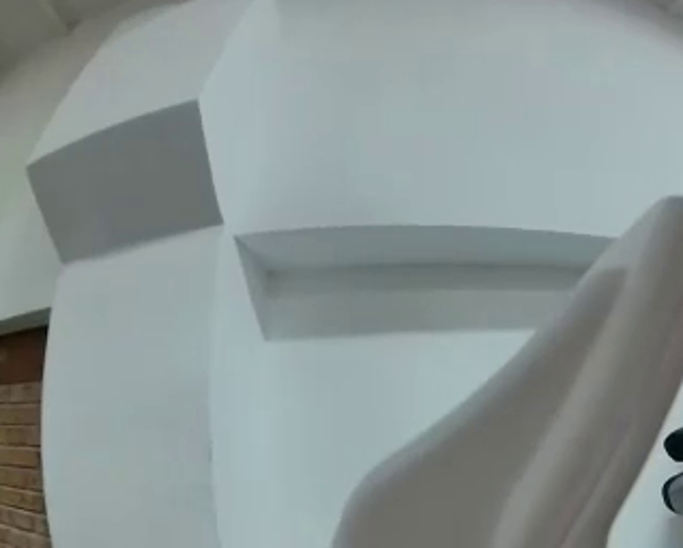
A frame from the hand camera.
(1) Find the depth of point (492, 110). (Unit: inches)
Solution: 26.7
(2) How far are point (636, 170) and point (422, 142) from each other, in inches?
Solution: 19.9
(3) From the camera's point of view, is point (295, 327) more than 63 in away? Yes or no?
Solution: No.
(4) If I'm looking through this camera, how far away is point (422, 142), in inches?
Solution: 25.6
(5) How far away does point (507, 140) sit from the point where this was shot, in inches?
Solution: 24.9
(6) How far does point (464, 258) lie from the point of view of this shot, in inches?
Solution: 26.2
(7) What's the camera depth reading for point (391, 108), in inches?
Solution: 27.8
